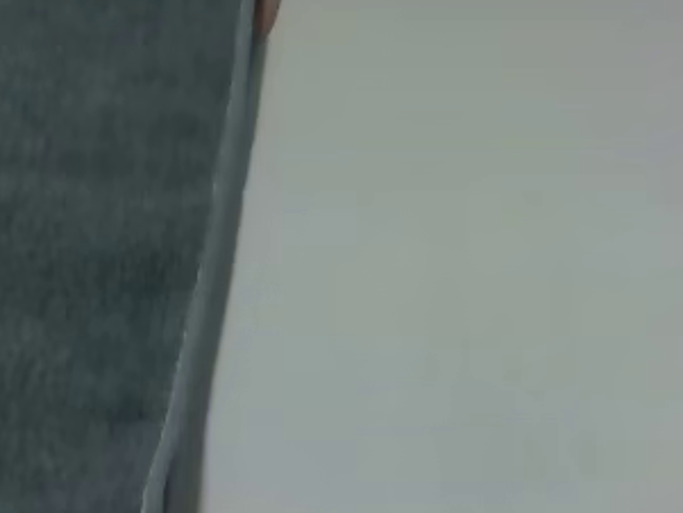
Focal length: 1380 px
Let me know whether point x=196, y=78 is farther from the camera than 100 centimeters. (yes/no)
no
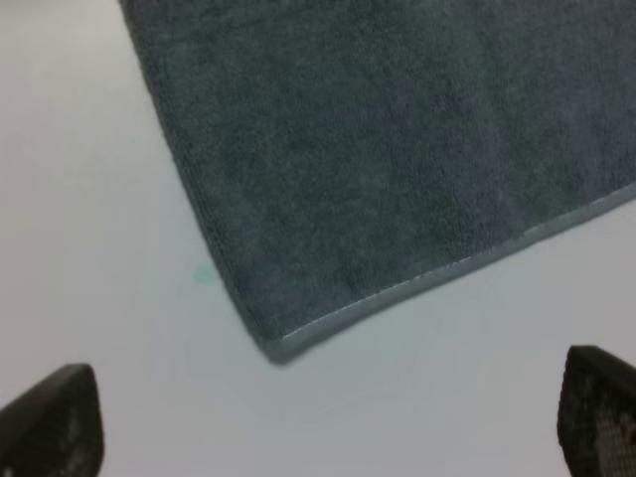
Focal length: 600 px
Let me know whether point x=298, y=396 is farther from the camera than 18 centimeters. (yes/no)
yes
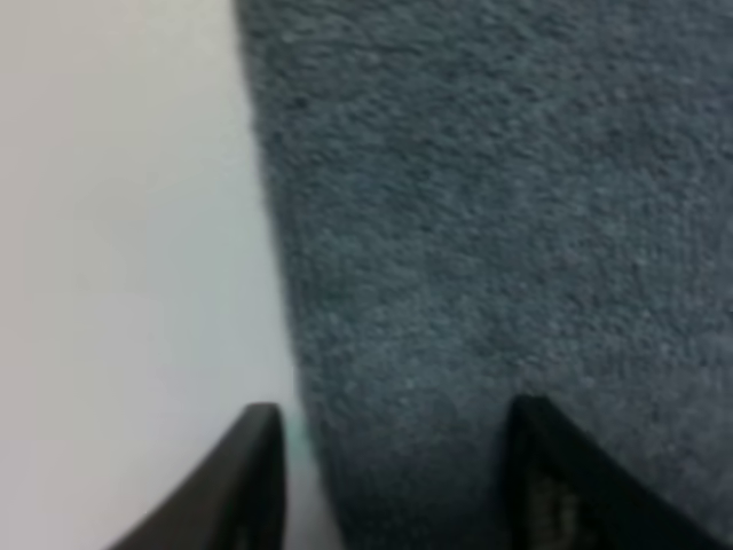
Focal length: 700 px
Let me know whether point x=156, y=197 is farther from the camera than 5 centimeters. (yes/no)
yes
